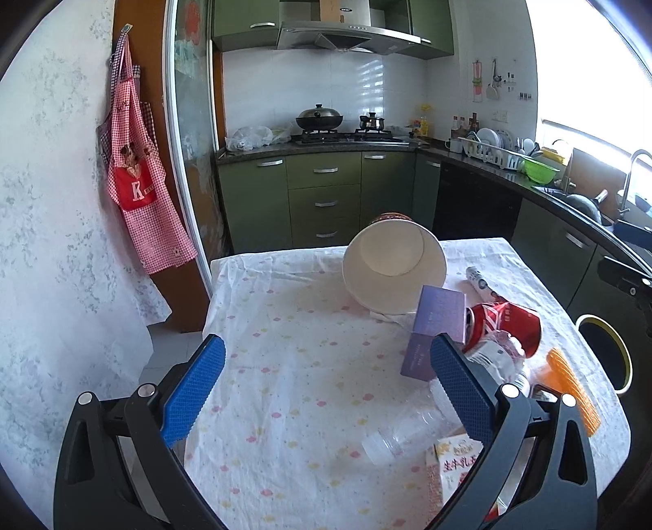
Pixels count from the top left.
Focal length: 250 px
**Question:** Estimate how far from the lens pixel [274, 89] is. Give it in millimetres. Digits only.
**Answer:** 1480

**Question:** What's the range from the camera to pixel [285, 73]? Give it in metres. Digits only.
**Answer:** 1.426

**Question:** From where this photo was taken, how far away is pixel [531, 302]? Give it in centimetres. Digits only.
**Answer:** 33.2

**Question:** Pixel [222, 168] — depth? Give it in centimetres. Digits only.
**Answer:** 128.0

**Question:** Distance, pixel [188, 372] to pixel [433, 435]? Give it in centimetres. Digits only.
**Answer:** 23.5

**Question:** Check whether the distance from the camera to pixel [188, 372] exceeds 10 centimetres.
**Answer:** no

